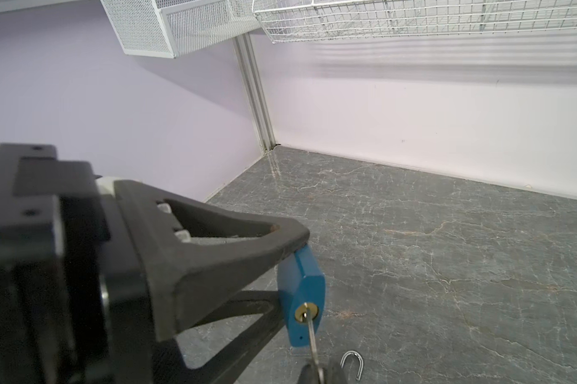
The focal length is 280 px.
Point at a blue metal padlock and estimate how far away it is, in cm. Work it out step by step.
Pixel: (301, 280)
Endpoints: (297, 251), (308, 344)
Size in the image = sqrt((308 - 297)**2 + (344 - 251)**2) = 94 px
Physical size ~ 4.0 cm
Distance from the camera = focal length * physical size / size in the image = 280 * 4.0 / 94 = 11.9 cm
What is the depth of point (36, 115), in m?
0.430
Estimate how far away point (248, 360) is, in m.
0.124
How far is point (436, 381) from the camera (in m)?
0.313
